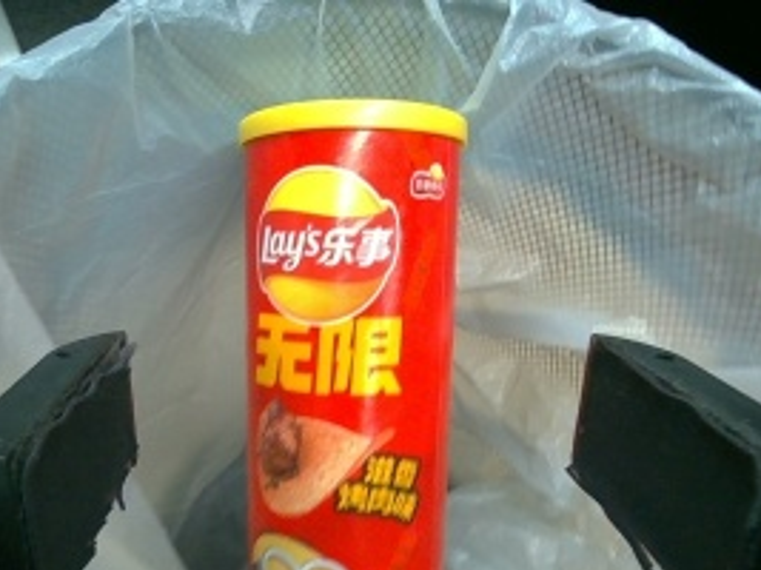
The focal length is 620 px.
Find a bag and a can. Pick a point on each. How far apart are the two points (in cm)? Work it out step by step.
Bag: pixel (676, 223), depth ≈ 18.3 cm
Can: pixel (351, 161), depth ≈ 16.3 cm
Difference across the image ≈ 9.9 cm
Depth difference = 18.3 − 16.3 = 2.0 cm
Straight-line distance = √(difference across the image² + depth difference²) = √(9.9² + 2.0²) = 10.1 cm
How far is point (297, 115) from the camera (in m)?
0.164
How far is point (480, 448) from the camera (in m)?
0.289
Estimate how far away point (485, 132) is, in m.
0.202
